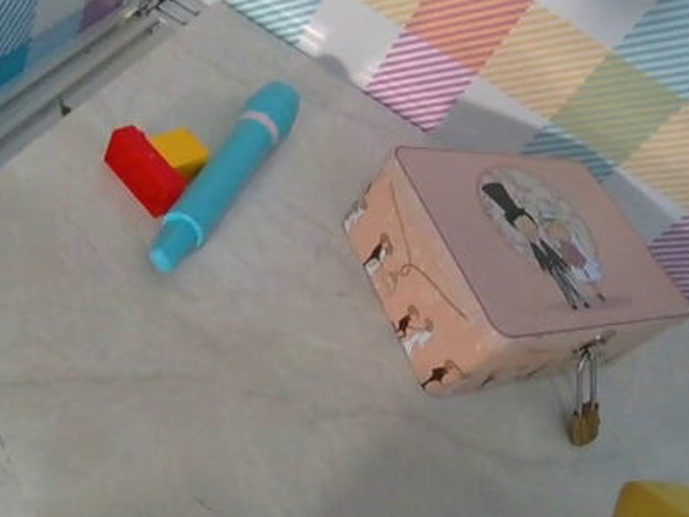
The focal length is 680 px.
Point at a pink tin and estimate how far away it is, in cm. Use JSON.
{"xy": [506, 267], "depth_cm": 48.2}
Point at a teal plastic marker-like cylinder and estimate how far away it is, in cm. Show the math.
Pixel: (266, 118)
Edge pixels: (205, 164), (240, 189)
Apparent size = sqrt((240 - 205)^2 + (189 - 164)^2) = 43 px
Real size ≈ 3.2 cm
Depth = focal length * real size / apparent size = 680 * 3.2 / 43 = 50.6 cm
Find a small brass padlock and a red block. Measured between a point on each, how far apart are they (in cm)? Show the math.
Small brass padlock: pixel (581, 430), depth ≈ 51.5 cm
Red block: pixel (132, 156), depth ≈ 48.1 cm
Gap in the image plane ≈ 39.6 cm
Depth gap = 51.5 - 48.1 = 3.4 cm
Straight-line distance = sqrt(gap in the image plane^2 + depth gap^2) = sqrt(39.6^2 + 3.4^2) = 39.7 cm
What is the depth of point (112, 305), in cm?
43.1
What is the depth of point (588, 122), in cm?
66.9
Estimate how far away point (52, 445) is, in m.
0.362
